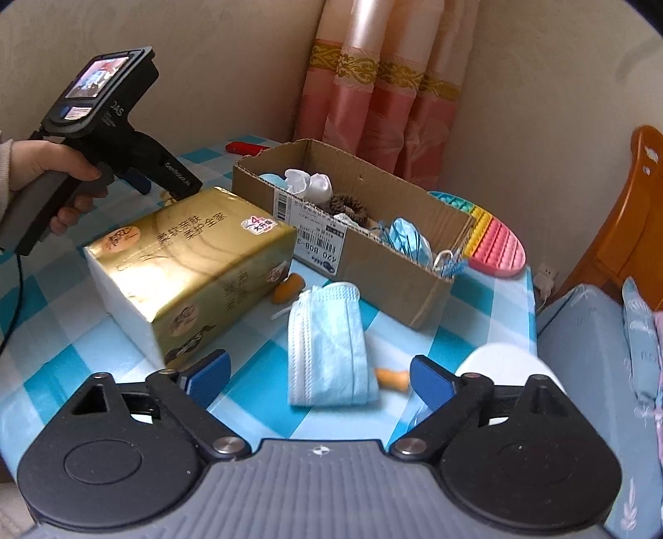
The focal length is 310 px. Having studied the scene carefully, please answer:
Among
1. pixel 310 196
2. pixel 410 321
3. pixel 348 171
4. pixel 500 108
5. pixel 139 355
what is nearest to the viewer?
pixel 139 355

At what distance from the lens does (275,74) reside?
1.665 feet

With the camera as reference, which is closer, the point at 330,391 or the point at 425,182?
the point at 330,391

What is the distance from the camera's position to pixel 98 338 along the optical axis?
186mm

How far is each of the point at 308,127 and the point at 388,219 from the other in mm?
404

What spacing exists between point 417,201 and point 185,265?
0.26 meters

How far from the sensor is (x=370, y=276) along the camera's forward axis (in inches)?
10.19

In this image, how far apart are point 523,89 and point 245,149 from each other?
0.93 meters

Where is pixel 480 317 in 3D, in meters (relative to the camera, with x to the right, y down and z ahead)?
(0.172, 0.035, 0.303)

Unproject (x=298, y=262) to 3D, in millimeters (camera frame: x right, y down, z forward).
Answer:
(-23, -22, 298)

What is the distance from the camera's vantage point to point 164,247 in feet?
0.60

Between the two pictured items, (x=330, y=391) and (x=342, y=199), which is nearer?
(x=330, y=391)

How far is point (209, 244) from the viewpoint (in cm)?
19.6

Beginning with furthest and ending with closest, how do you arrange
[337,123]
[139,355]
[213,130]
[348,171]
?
[337,123], [213,130], [348,171], [139,355]

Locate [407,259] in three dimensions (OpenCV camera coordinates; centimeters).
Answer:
(6.5, -2.0, 22.9)

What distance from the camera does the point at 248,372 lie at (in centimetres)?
20.3

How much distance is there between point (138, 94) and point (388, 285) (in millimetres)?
258

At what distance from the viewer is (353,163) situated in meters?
0.35

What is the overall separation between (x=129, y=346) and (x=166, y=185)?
137mm

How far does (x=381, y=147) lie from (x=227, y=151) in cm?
33.0

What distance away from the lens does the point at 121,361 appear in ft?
0.59

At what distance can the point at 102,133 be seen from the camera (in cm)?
16.2

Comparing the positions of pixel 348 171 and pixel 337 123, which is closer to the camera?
pixel 348 171
